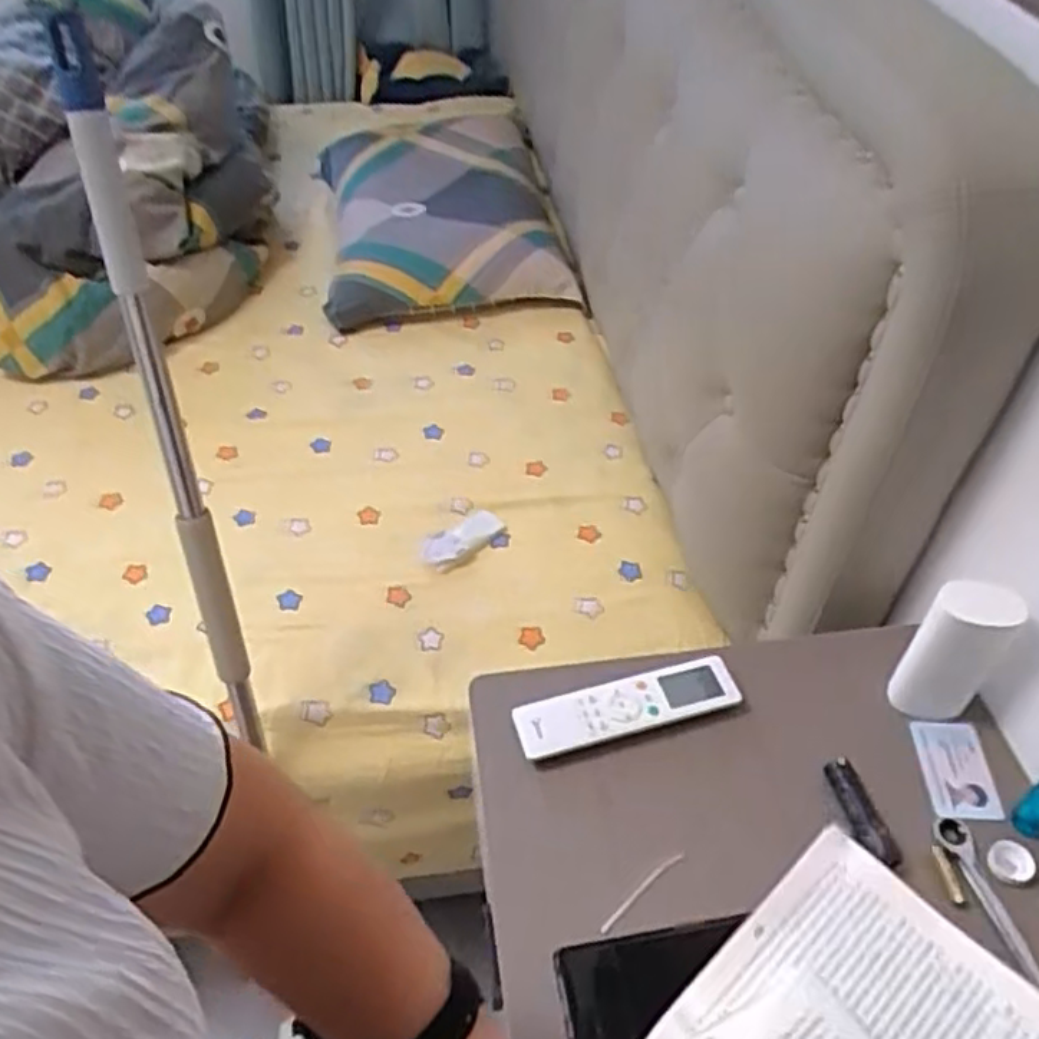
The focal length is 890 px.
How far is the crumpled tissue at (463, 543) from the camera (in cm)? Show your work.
Opposite edges: (423, 562), (499, 519)
True span ≈ 11.7 cm
Span in pixels = sqrt((499 - 423)^2 + (562 - 519)^2) = 87 px
Distance from the camera = focal length * true span / span in pixels = 890 * 11.7 / 87 = 119.7 cm
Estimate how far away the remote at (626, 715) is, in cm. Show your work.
Opposite edges: (516, 737), (734, 678)
True span ≈ 19.4 cm
Span in pixels = sqrt((734 - 516)^2 + (737 - 678)^2) = 226 px
Distance from the camera = focal length * true span / span in pixels = 890 * 19.4 / 226 = 76.4 cm
